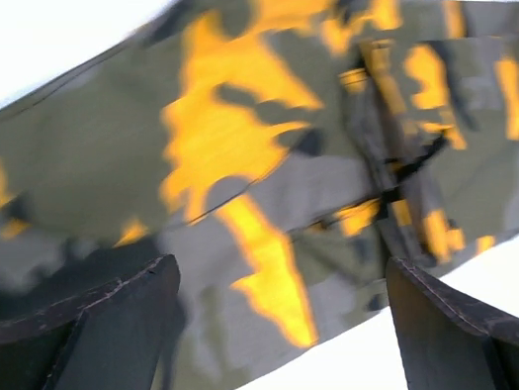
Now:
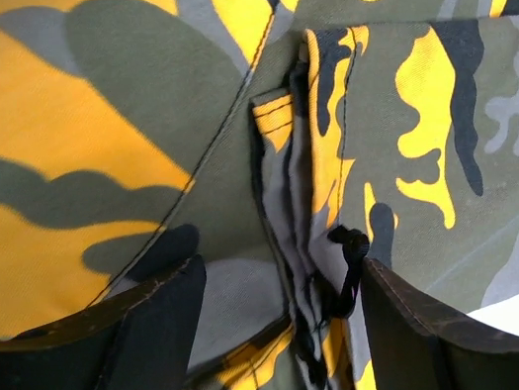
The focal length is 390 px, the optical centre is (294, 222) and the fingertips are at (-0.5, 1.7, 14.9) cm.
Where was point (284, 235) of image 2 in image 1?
[363, 142]
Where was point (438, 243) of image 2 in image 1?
[456, 157]
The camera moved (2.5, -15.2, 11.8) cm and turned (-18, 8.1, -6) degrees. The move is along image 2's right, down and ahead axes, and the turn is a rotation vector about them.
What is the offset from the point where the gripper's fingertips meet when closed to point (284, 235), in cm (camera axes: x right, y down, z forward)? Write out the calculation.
Same point in image 1: (363, 142)
Lens distortion: small
With the camera's turn undone = (363, 142) rotated by (18, -8.1, 6) degrees = (327, 9)
Disparity in y = 9 − 235 = -226 px
Pixels from centre = 9 − 222 = -213 px
Depth = (focal length × move down − pixels from centre × move ahead) ÷ disparity = (390 × (-15.2) − (-213) × 11.8) ÷ (-226) = (-5928 − (-2513.4)) ÷ (-226) = -3414.6 ÷ (-226) = 15.1 cm
Right of the camera = (x − centre x) × depth ÷ focal length = (284 − 294) × 15.1 ÷ 390 = -0.4 cm
Down from the camera = (y − centre y) × depth ÷ focal length = (235 − 222) × 15.1 ÷ 390 = 0.5 cm
Offset = (right, down, depth) − fingertips = (-0.4, 0.5, 15.1) − (-0.5, 1.7, 14.9) = (0.1, -1.2, 0.2) cm
If I closed now, would that point be between the fingertips? maybe
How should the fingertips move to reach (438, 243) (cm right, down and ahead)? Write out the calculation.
Same point in image 1: (456, 157)
Lens distortion: small
With the camera's turn undone = (456, 157) rotated by (18, -8.1, 6) degrees = (420, 43)
Disparity in y = 43 − 243 = -200 px
Pixels from centre = 43 − 222 = -179 px
Depth = (focal length × move down − pixels from centre × move ahead) ÷ disparity = (390 × (-15.2) − (-179) × 11.8) ÷ (-200) = (-5928 − (-2112.2)) ÷ (-200) = -3815.8 ÷ (-200) = 19.1 cm
Right of the camera = (x − centre x) × depth ÷ focal length = (438 − 294) × 19.1 ÷ 390 = 7.1 cm
Down from the camera = (y − centre y) × depth ÷ focal length = (243 − 222) × 19.1 ÷ 390 = 1.0 cm
Offset = (right, down, depth) − fingertips = (7.1, 1.0, 19.1) − (-0.5, 1.7, 14.9) = (7.6, -0.7, 4.2) cm
If I closed now, would that point be between the fingertips? no
